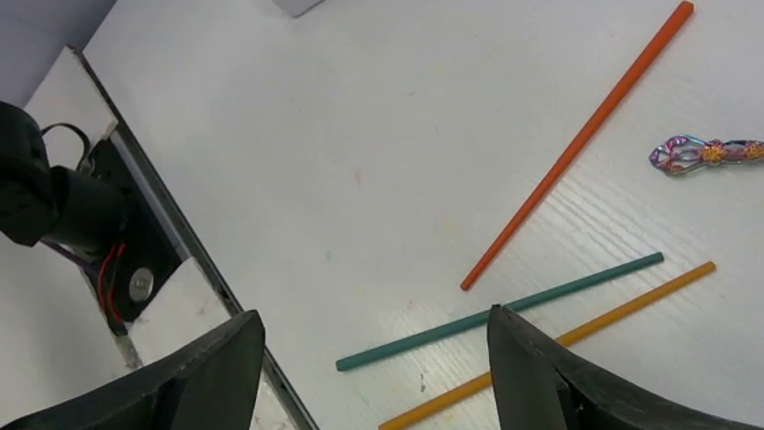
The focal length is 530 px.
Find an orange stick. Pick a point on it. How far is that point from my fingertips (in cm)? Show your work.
Where the fingertips would meet: pixel (374, 321), depth ≈ 14.9 cm
Orange stick: pixel (682, 12), depth ≈ 26.8 cm
Ahead = object depth - fingertip depth = 26.8 - 14.9 = 11.9 cm
Right of the fingertips ≈ 15.3 cm
Down from the fingertips ≈ -14.1 cm
Distance = √(ahead² + right² + down²) = √(11.9² + 15.3² + (-14.1)²) = 24.0 cm
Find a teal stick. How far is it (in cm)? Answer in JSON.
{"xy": [461, 325], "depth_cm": 29.0}
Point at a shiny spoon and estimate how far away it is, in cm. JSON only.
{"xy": [682, 154], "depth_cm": 25.4}
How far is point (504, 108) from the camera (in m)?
0.311
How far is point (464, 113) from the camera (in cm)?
32.5
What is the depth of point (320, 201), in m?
0.366
